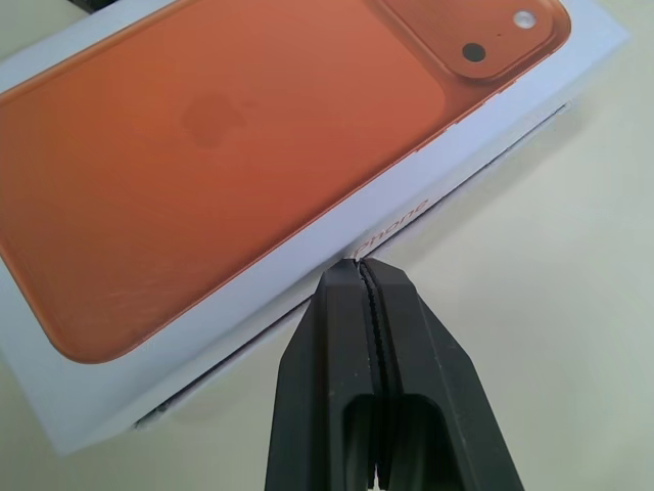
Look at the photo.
**Question:** How much distance separates the camera from pixel (76, 315), in meters?
**Answer:** 0.09

**Question:** Pixel (144, 52) vs pixel (61, 408), which is nearer the lens?
**Answer:** pixel (61, 408)

**Question:** how far pixel (130, 288) from pixel (103, 83)
In meters, please.
**Answer:** 0.05

**Question:** Report the depth value at pixel (130, 288). In meters, please.
**Answer:** 0.09

**Question:** Has pixel (289, 77) got more than 0.24 m of space between it and the camera? Answer yes or no.
**Answer:** No.

**Question:** In this picture, how far from the camera is pixel (376, 36), in meters?
**Answer:** 0.10

